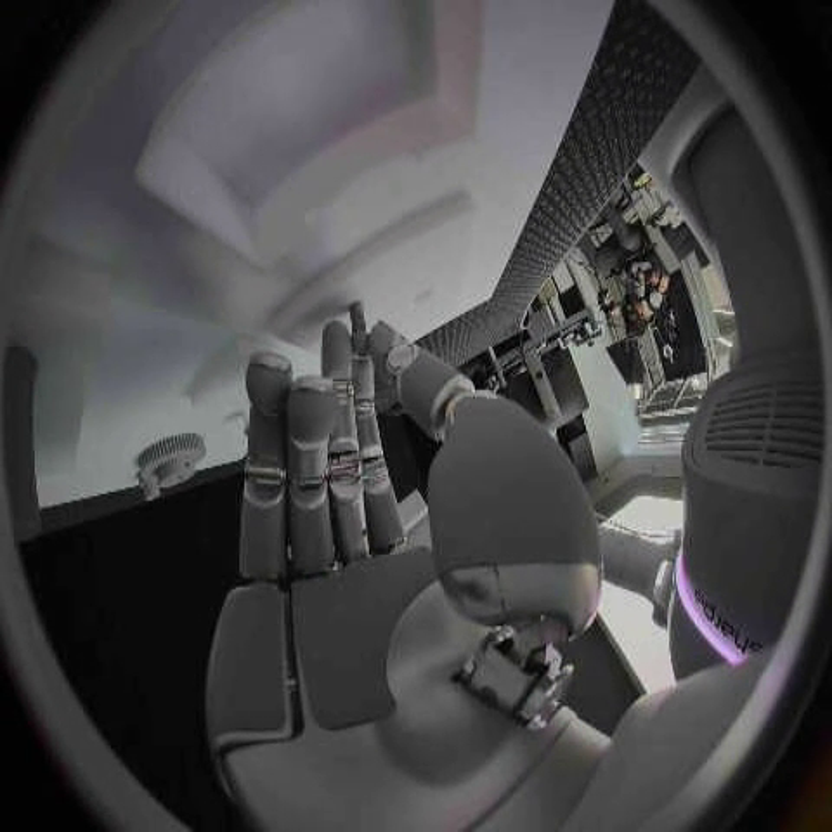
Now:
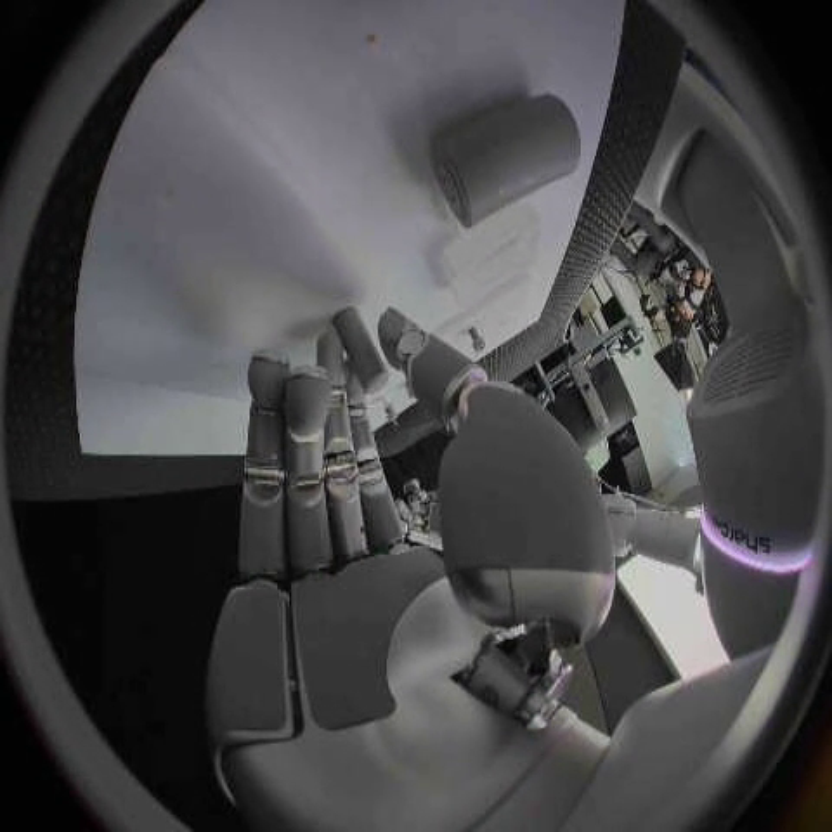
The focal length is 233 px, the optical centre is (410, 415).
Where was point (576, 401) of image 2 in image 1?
[527, 387]
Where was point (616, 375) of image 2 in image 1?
[570, 366]
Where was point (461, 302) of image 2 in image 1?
[318, 254]
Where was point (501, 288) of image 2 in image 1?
[416, 229]
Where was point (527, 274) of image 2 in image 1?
[473, 211]
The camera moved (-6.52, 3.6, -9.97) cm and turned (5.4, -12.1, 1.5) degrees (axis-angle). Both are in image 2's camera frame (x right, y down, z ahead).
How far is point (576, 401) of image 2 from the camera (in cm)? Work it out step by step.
In image 1: (527, 387)
Lens distortion: too large to triangulate
Depth by eye ≈ 113.4 cm
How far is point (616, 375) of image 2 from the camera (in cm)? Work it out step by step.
In image 1: (570, 366)
Lens distortion: too large to triangulate
Depth by eye ≈ 108.6 cm
